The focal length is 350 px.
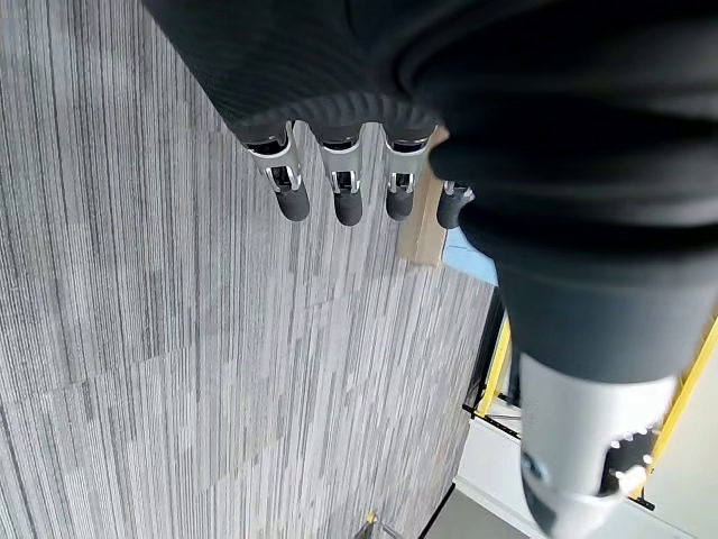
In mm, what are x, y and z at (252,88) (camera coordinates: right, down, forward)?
(-27, -48, 83)

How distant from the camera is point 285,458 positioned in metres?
1.014

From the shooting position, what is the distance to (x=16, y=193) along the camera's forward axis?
16.66 inches

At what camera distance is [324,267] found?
88.8cm

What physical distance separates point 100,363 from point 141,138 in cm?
35.2

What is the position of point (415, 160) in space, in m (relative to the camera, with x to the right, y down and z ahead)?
(0.020, -0.054, 0.147)

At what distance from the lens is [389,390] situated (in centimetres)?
144.7

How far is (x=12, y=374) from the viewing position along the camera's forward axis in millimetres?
478

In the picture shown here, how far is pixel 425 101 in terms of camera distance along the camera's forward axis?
6.5cm

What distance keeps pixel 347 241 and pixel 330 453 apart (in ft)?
2.451

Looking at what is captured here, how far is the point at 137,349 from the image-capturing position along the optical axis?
0.598 meters

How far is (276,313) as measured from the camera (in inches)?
32.02

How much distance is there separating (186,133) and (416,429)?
5.754ft

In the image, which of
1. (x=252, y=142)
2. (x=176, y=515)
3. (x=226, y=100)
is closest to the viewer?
(x=226, y=100)

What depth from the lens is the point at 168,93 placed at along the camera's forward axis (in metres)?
0.505

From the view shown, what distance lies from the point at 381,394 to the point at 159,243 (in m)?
1.041

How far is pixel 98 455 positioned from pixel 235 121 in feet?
2.415

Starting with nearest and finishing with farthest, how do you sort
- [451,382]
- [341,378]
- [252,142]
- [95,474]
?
[252,142] → [95,474] → [341,378] → [451,382]

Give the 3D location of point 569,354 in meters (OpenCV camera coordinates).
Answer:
(0.034, 0.011, 0.059)

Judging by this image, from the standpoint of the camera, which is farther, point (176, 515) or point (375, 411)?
point (375, 411)

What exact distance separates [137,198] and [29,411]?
34.6 centimetres

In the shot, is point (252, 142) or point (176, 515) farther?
point (176, 515)

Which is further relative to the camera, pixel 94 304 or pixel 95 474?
pixel 95 474
